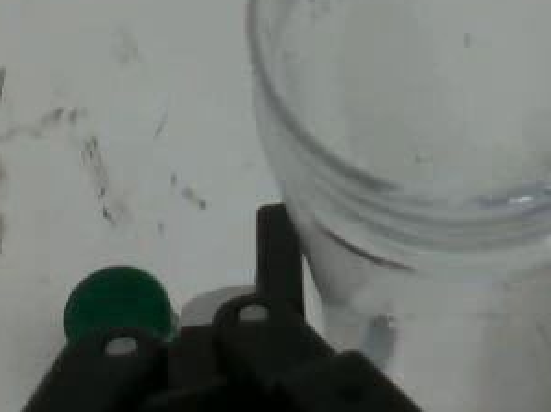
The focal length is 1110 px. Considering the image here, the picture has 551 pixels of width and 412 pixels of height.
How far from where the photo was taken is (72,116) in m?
0.544

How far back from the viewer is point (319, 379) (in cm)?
12.0

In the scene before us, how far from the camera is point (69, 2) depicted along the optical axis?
1.895 feet

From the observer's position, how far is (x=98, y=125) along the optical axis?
54.0 cm

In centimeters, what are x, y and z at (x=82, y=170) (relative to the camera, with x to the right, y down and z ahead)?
(-9.2, -1.7, 53.0)

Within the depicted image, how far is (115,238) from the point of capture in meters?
0.512

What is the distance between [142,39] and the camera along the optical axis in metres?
0.563

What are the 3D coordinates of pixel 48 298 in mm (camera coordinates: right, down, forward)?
(-100, 41, 501)

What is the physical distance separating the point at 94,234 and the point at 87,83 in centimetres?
8.5

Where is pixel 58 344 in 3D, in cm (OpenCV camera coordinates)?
(-9.4, 6.0, 49.0)

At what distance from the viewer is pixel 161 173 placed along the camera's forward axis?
0.525 m

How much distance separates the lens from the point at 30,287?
1.654 feet

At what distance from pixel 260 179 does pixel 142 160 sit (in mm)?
58

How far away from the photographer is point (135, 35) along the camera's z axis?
564 millimetres
